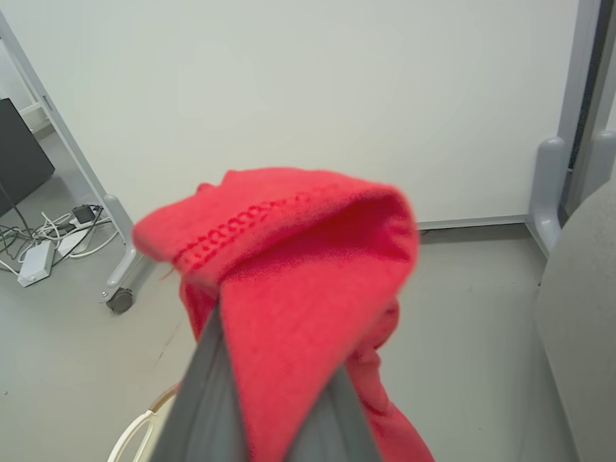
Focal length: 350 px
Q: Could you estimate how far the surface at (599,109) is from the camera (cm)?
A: 59.5
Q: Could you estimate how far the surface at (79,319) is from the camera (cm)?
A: 85.4
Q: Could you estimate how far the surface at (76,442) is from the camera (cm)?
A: 59.2
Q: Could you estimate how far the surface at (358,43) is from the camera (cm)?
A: 57.0
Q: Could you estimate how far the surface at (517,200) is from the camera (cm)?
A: 71.6
